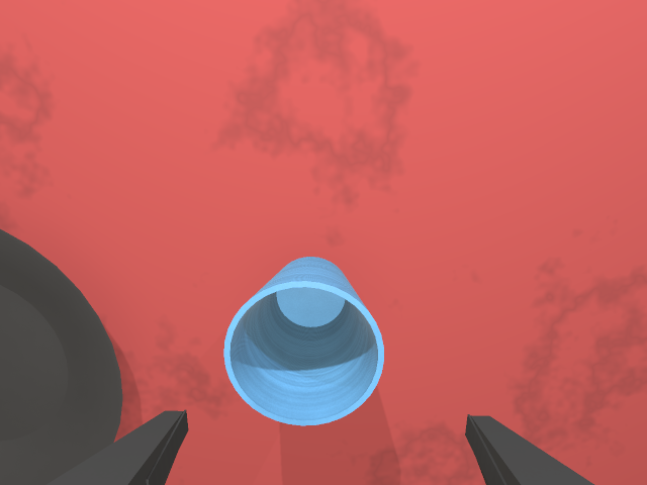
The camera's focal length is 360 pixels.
[request] From the camera's point of view, is the point at [581, 138] or the point at [424, 388] farther away?
[reply] the point at [424, 388]
[request] Where along the depth axis is the cup at [304, 346], counting from the camera, in mm?
[reply] 240 millimeters
[request] The point at [598, 139] or the point at [82, 450], which one's closer?
[reply] the point at [598, 139]
[request] What's the depth of the point at [581, 326] in this frame, in mm?
[reply] 263 millimeters
[request] how far away is the cup at [304, 346] from the point at [424, 388]
Give it in mm.
[reply] 106 millimeters
[request] Distance of the point at [198, 357] from the lens, in mm?
[reply] 272 millimeters
